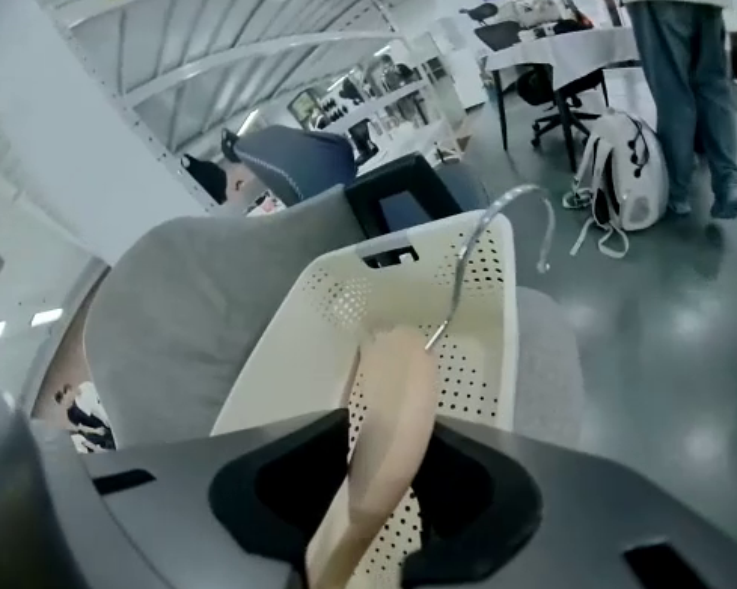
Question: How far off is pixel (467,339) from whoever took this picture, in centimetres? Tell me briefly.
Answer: In camera coordinates, pixel (467,339) has a depth of 24.8 cm.

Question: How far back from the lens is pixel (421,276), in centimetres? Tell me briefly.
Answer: Looking through the camera, pixel (421,276) is about 23.5 cm away.

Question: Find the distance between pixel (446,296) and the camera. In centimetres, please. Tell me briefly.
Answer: In this image, the depth of pixel (446,296) is roughly 23.9 cm.

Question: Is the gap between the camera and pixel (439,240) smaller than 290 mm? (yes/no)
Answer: yes

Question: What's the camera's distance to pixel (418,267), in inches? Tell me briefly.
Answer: The z-distance from the camera to pixel (418,267) is 9.0 in.

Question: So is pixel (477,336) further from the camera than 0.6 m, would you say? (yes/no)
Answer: no

